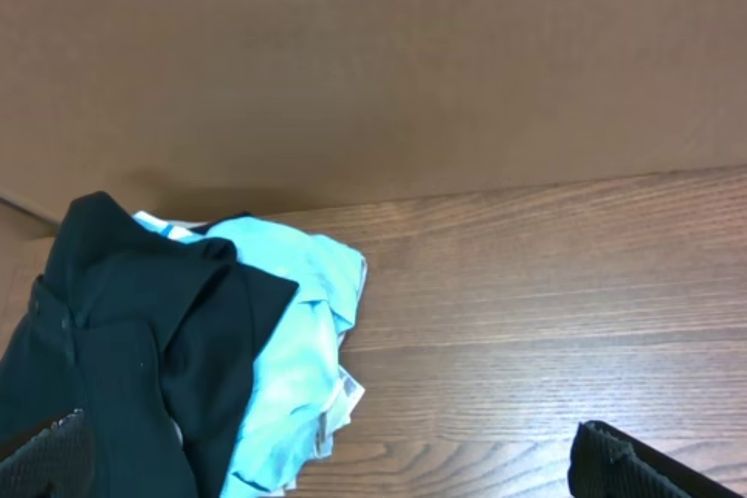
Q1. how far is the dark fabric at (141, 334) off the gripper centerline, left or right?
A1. 0.118 m to the left

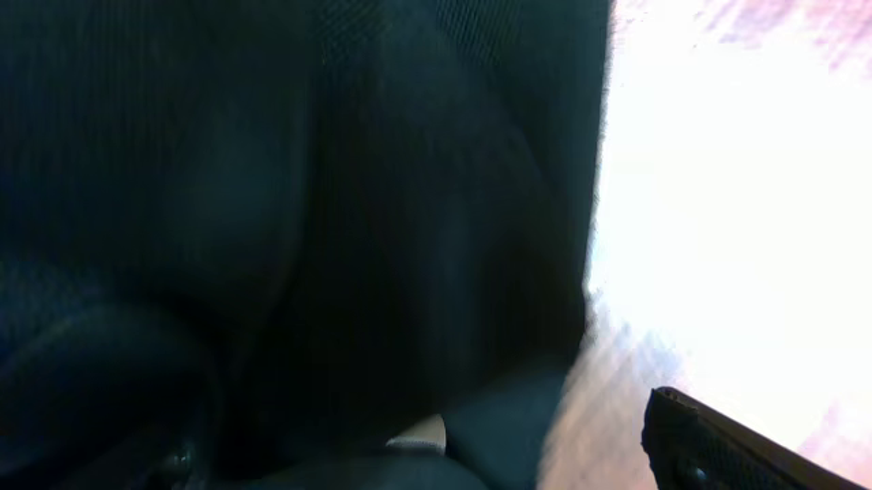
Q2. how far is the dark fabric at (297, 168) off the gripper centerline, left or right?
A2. 0.031 m to the left

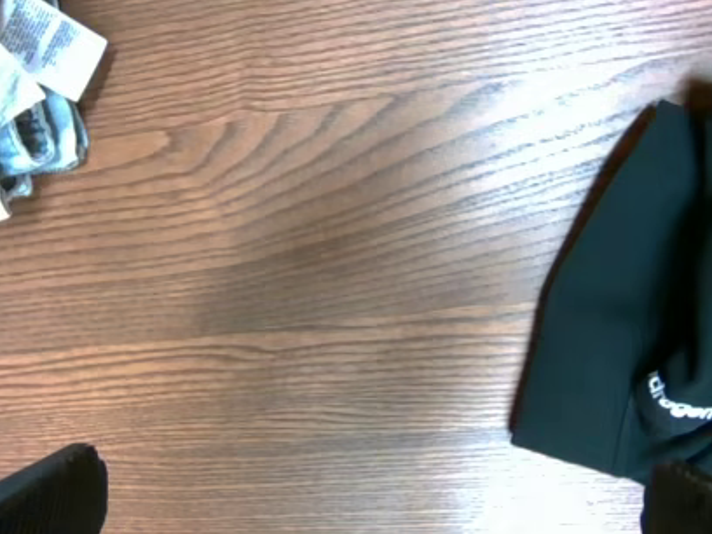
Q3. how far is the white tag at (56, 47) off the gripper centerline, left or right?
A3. 0.164 m to the left

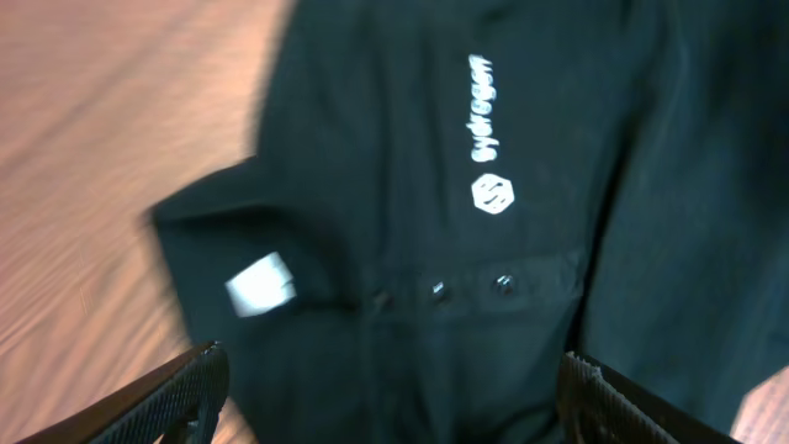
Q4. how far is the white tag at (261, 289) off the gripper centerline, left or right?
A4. 0.078 m to the left

